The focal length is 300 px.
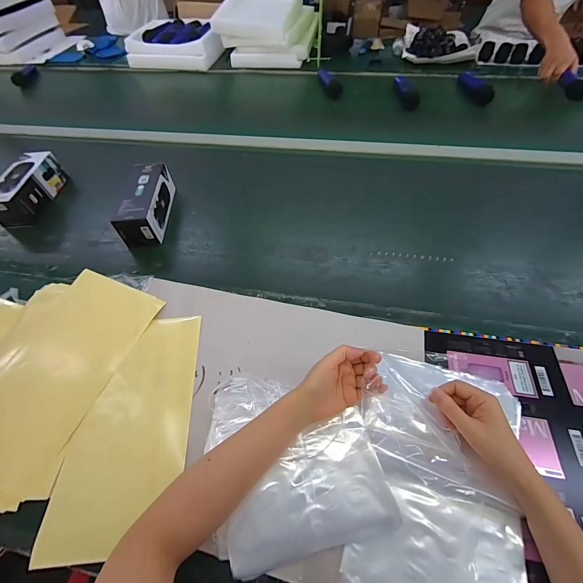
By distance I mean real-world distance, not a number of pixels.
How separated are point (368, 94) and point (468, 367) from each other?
1018mm

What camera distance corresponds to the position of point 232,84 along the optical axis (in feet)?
4.210

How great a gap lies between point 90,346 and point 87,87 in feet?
4.536

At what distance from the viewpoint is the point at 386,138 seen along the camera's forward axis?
44.16 inches

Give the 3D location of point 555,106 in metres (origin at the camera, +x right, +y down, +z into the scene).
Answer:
(0.968, -0.681, 1.063)

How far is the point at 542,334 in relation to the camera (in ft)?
1.528

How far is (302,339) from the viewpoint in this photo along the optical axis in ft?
1.684

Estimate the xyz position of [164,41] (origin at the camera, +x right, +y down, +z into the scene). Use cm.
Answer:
(-54.4, -107.1, 123.8)

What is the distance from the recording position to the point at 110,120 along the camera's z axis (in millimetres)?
1307

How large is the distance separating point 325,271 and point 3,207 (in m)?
0.742

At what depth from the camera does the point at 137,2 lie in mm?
1471

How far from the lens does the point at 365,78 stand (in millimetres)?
1014

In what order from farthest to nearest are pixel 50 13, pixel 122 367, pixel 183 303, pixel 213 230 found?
pixel 50 13 > pixel 213 230 > pixel 183 303 > pixel 122 367

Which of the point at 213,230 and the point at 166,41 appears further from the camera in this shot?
the point at 166,41

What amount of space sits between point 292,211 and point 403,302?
53.1cm

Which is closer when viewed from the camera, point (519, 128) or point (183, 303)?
point (183, 303)

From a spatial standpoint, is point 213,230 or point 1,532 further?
point 213,230

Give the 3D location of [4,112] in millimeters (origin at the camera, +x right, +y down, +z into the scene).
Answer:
(-1190, -742, 1210)

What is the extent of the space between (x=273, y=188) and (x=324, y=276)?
0.474 meters

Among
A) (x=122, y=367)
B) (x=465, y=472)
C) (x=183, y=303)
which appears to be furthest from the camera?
(x=183, y=303)

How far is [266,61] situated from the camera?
3.938 ft

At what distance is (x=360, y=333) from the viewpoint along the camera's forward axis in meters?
0.510

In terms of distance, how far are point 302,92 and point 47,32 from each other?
1.477m
